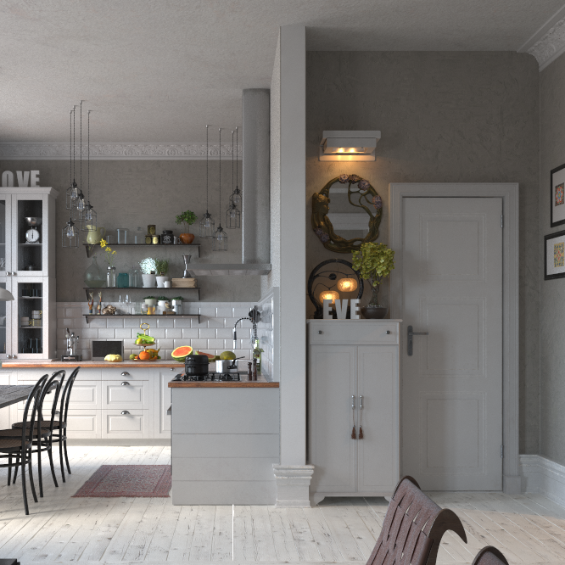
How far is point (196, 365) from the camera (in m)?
5.378
